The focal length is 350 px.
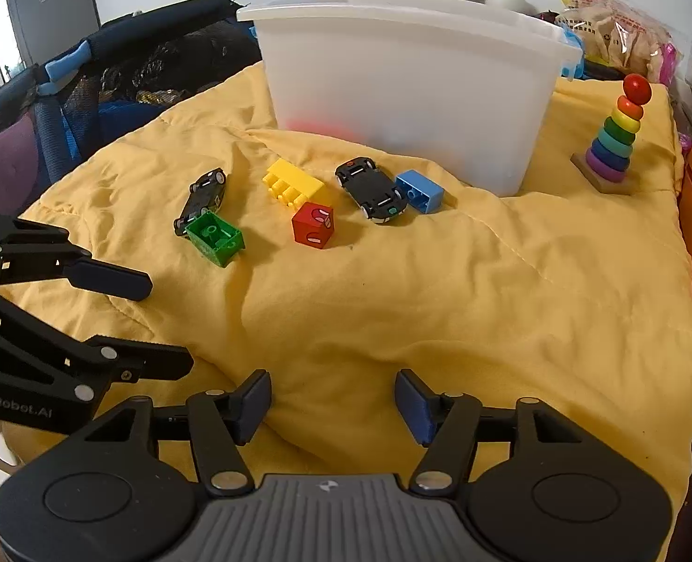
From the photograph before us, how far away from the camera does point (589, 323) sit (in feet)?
0.546

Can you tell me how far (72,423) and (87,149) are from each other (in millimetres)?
500

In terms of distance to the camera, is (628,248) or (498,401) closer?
(498,401)

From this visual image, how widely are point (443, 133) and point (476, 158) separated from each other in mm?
31

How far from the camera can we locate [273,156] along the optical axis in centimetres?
27.5

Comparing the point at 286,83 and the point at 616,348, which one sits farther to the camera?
the point at 286,83

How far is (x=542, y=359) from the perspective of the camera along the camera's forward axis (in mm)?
155

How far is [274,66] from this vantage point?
25.4cm

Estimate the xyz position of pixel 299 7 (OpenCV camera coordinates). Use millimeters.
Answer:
(-31, -195, 189)

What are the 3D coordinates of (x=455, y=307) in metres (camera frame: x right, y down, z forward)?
(0.059, 0.014, 0.180)

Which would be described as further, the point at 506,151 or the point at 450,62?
the point at 506,151

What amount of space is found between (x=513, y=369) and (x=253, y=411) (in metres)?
0.123

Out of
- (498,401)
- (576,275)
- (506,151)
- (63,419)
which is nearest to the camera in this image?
(63,419)

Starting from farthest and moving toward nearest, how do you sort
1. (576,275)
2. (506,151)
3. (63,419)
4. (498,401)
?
1. (506,151)
2. (576,275)
3. (498,401)
4. (63,419)

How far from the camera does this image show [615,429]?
0.125 m

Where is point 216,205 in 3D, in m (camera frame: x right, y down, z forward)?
(-0.090, -0.054, 0.229)

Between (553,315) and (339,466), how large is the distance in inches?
5.51

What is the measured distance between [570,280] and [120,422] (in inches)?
9.12

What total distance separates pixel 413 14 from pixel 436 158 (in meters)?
0.116

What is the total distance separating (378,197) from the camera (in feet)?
0.731

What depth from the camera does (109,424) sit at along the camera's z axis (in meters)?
0.064

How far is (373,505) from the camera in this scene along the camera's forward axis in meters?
0.048

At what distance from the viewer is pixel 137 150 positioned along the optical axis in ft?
0.976
